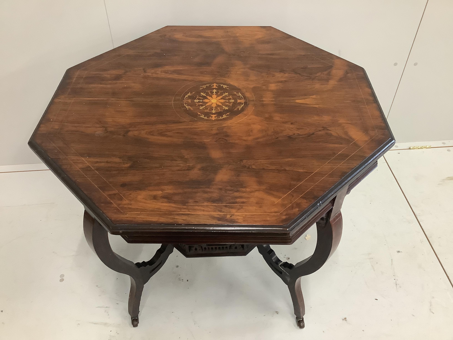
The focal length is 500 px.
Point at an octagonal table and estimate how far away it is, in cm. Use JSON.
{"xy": [214, 146], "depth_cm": 122.0}
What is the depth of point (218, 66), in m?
1.453
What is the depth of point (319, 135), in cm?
124.7
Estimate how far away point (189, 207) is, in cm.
109.8
